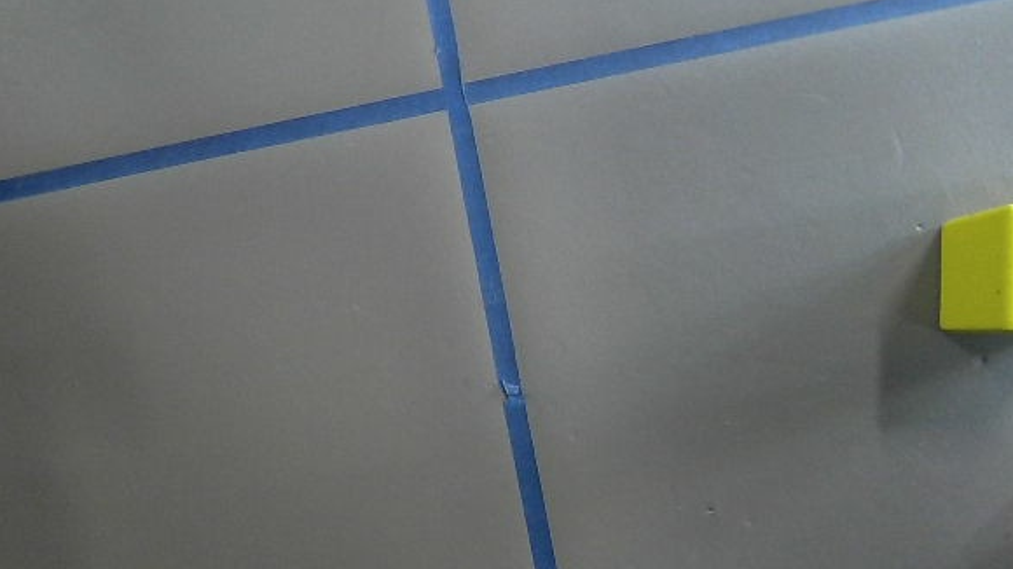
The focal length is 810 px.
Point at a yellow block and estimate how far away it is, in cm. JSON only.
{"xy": [985, 246], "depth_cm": 31.9}
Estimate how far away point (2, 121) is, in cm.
36.5
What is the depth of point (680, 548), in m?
0.362
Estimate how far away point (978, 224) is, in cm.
32.4
